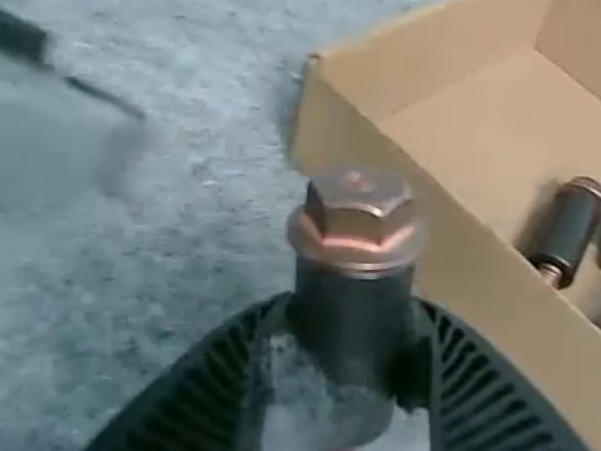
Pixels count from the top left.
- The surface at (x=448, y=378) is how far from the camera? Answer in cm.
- about 10.2 centimetres
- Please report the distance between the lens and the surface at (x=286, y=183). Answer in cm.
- about 25.3 centimetres
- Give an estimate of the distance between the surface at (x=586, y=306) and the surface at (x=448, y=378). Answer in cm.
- about 15.6 centimetres
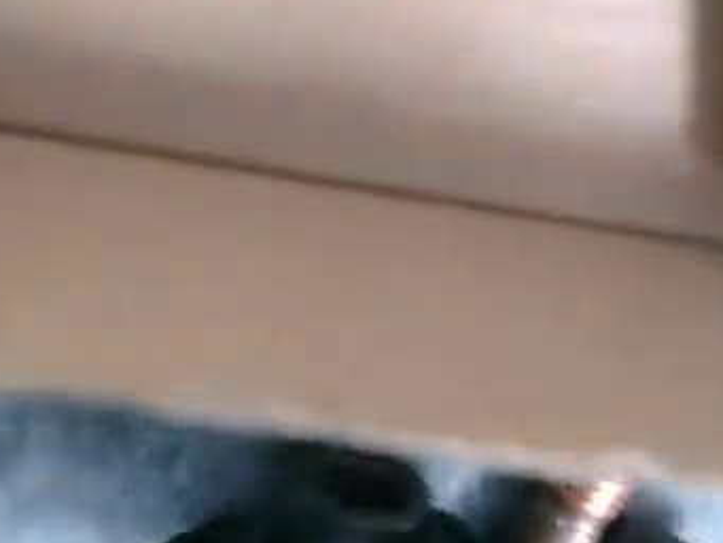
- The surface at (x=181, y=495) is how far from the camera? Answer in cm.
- about 11.3 centimetres
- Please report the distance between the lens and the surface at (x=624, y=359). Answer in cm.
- about 7.4 centimetres
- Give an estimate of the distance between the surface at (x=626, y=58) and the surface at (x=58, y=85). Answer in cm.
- about 5.5 centimetres
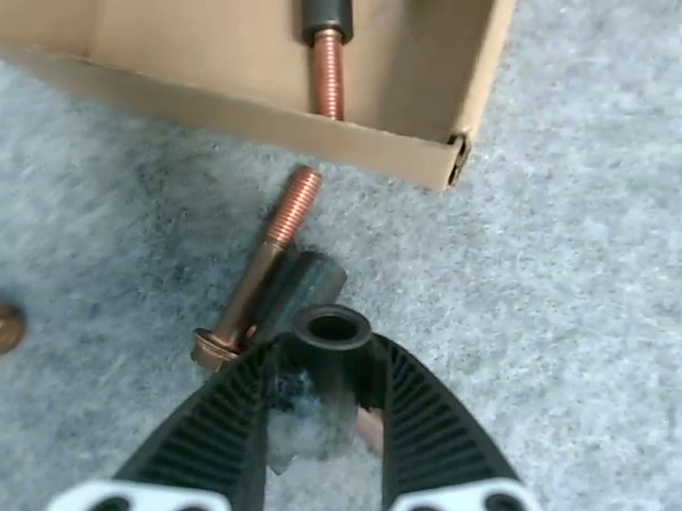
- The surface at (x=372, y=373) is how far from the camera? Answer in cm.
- about 11.8 centimetres
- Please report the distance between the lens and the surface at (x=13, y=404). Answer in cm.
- about 17.5 centimetres
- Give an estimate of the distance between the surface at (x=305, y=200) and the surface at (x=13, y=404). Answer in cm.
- about 13.0 centimetres
